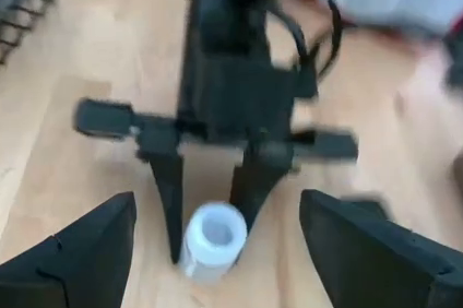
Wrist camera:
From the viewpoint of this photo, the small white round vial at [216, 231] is 7.6 in away.
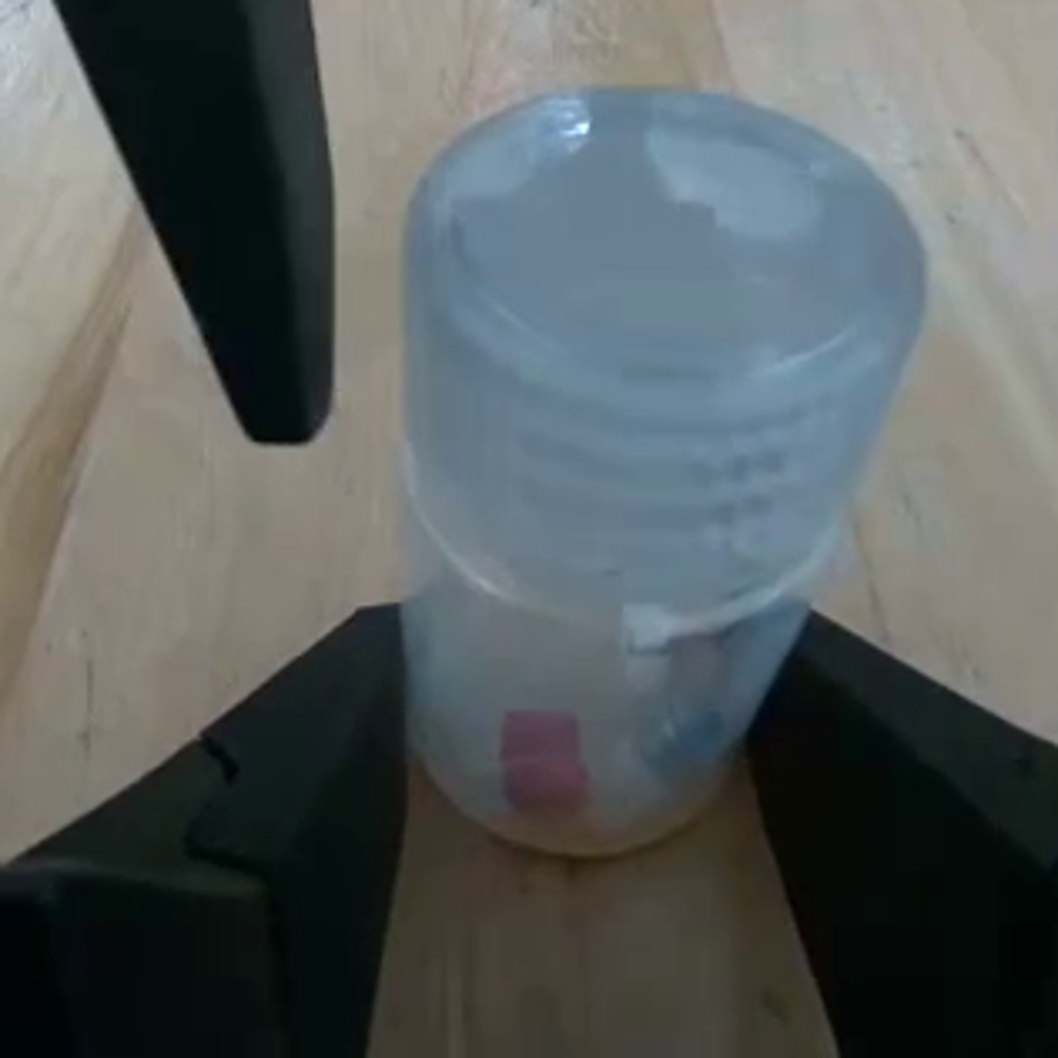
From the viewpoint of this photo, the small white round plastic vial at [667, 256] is 2.6 in away.
